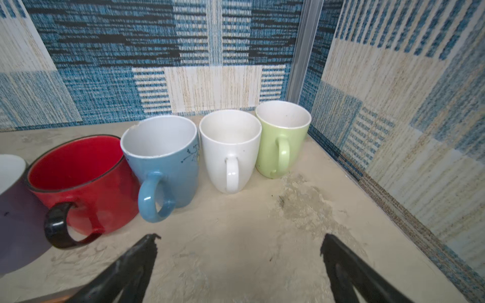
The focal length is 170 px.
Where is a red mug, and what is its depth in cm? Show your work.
Position in the image: (91, 208)
Endpoints: (63, 143), (103, 233)
Size in the image = √((103 - 63)² + (233 - 143)²) = 98 px
Actual size ≈ 11.0 cm
Distance = focal length · actual size / size in the image = 170 · 11.0 / 98 = 19.1 cm
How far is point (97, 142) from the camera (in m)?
0.218
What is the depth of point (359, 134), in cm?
34.1
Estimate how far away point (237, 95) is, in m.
0.496
